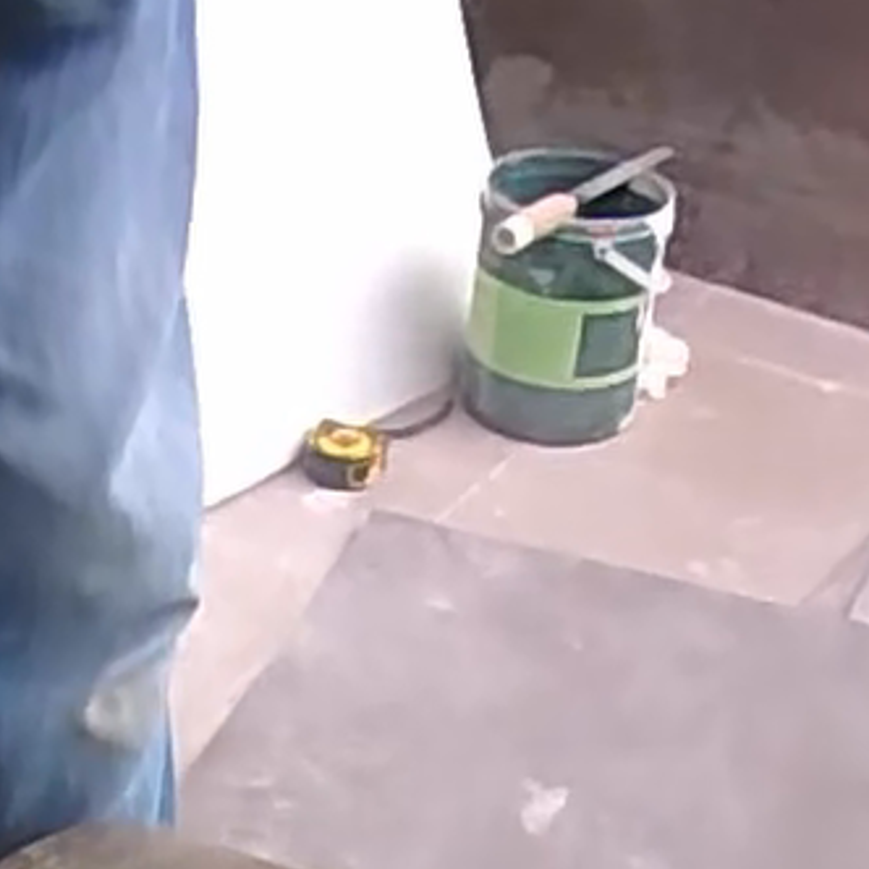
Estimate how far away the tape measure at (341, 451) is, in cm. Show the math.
Edge pixels: (298, 456), (387, 456)
True size ≈ 7.4 cm
Size in the image = 387 - 298 = 89 px
Focal length ≈ 1870 px
Depth = focal length · true size / size in the image = 1870 · 7.4 / 89 = 155.5 cm
